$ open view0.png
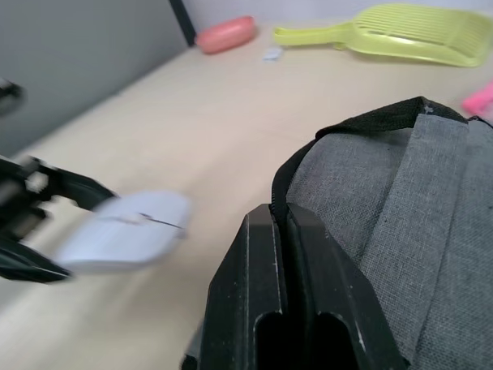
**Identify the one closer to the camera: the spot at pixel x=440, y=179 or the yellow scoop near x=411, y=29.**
the spot at pixel x=440, y=179

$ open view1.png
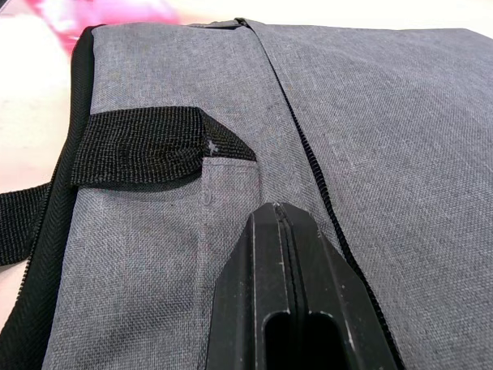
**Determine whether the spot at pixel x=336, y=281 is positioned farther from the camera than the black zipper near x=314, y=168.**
no

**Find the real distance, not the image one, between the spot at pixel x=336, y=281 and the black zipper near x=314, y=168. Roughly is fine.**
about 50 millimetres

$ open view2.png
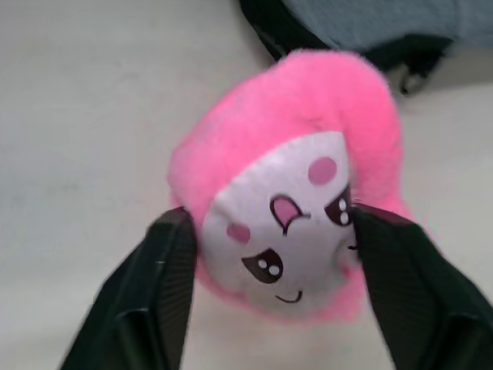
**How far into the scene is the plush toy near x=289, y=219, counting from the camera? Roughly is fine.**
about 90 millimetres

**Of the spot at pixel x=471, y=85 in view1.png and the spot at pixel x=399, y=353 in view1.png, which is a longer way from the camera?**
the spot at pixel x=471, y=85 in view1.png

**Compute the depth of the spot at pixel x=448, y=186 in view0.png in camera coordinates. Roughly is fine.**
about 112 millimetres

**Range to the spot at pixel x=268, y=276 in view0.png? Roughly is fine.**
about 63 millimetres

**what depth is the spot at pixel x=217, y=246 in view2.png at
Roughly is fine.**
about 93 millimetres

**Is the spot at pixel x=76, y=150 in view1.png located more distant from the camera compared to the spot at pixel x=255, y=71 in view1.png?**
no

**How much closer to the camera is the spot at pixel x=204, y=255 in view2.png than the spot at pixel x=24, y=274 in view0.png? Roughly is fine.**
94 millimetres

